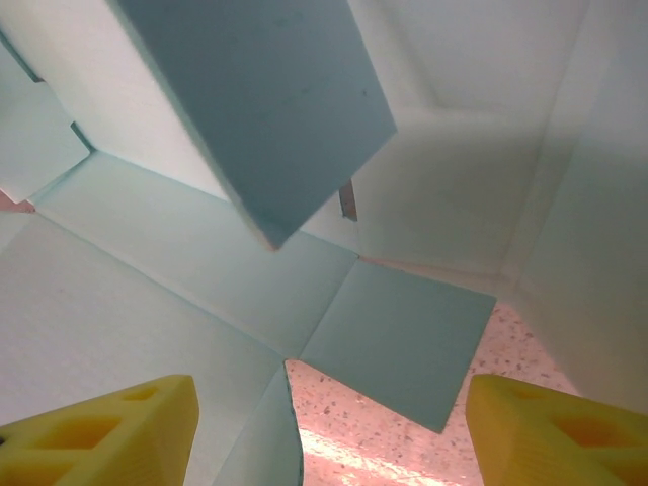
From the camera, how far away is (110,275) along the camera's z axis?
14.8 cm

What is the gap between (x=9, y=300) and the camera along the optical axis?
0.153 meters

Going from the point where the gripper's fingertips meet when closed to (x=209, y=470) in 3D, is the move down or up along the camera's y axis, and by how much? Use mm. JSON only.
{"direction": "down", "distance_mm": 29}

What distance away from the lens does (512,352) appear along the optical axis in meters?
0.169

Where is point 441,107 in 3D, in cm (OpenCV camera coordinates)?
(2.3, -2.8, 8.0)

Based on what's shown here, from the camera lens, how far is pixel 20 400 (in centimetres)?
13.1

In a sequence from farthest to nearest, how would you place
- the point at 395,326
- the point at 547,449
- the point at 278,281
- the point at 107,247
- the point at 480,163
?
the point at 107,247, the point at 278,281, the point at 395,326, the point at 480,163, the point at 547,449

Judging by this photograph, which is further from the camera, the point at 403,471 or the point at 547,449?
the point at 403,471

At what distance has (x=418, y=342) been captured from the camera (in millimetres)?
108

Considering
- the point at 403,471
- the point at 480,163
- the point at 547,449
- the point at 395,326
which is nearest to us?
the point at 547,449

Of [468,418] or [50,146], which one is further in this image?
[50,146]

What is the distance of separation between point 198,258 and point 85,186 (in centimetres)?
7.2

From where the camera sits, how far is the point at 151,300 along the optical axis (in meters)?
0.140

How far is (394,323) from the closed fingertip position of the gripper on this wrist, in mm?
29

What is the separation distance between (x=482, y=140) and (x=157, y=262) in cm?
11.8

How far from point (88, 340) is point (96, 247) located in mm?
38

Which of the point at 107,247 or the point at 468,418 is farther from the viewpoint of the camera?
the point at 107,247

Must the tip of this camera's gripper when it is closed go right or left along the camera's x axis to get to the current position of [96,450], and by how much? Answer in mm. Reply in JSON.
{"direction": "left", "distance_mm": 37}

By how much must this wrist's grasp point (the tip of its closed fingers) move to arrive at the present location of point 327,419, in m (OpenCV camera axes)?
(0.000, 0.053, 0.108)

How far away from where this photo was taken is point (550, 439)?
6.2 cm

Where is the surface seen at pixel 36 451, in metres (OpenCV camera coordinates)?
(-0.045, 0.032, 0.061)

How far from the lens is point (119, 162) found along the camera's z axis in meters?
0.175

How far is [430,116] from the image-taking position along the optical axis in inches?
3.24

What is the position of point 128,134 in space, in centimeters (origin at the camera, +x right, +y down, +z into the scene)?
(-7.8, -4.5, 15.6)

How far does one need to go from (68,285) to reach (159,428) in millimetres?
101

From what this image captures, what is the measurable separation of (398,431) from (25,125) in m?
0.208

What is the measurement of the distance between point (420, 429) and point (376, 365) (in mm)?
98
